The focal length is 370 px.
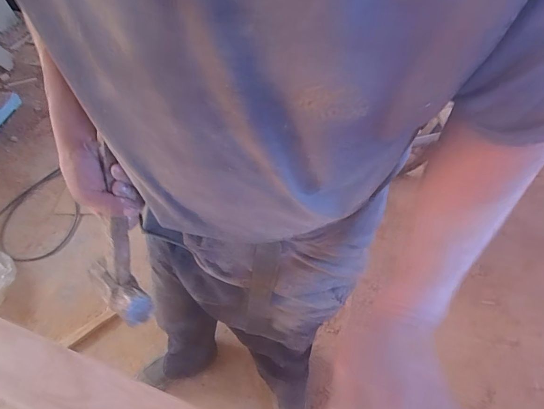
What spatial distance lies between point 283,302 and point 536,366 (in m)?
1.032

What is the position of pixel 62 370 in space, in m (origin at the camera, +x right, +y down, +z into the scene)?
(-0.255, 0.201, 0.416)

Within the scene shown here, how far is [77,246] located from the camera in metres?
1.392

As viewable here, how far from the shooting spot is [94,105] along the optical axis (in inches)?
12.03

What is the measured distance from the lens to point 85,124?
0.389 m

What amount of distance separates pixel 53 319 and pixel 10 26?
189.0 cm

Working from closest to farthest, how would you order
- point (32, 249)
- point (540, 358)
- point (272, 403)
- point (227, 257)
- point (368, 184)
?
1. point (368, 184)
2. point (227, 257)
3. point (272, 403)
4. point (540, 358)
5. point (32, 249)

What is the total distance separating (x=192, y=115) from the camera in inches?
10.66

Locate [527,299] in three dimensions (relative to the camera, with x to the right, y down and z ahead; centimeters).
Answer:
(86.5, 32.6, 136.1)

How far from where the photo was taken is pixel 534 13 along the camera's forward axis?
0.713ft

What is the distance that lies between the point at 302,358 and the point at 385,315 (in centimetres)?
71.0

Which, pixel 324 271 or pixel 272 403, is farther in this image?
pixel 272 403

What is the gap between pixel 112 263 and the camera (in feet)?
1.472

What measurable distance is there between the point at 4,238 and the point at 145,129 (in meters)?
1.463

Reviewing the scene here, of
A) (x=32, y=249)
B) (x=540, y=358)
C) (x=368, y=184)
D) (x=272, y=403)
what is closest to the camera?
(x=368, y=184)

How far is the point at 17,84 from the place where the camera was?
1912 mm

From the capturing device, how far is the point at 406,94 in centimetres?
25.0

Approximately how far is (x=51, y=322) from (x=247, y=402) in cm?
71.6

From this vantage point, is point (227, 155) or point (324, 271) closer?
point (227, 155)

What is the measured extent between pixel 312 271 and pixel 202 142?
27.0cm

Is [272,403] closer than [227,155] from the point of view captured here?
No

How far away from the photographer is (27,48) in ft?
6.672

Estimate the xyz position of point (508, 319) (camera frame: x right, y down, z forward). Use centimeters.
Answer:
(76.1, 37.5, 129.1)
